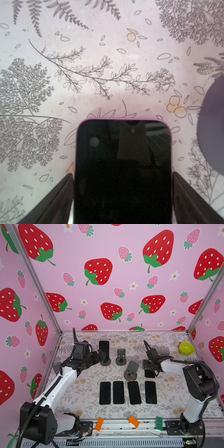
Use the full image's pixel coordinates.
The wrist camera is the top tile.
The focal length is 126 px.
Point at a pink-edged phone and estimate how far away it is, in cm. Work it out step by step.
Location: (122, 155)
Opposite edges: (75, 171), (170, 171)
Size in pixels = 170 - 75 = 95 px
Actual size ≈ 7.1 cm
Depth = focal length * actual size / size in pixels = 126 * 7.1 / 95 = 9.4 cm
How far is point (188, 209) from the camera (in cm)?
7.0
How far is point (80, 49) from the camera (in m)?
0.110
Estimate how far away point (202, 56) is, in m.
0.104
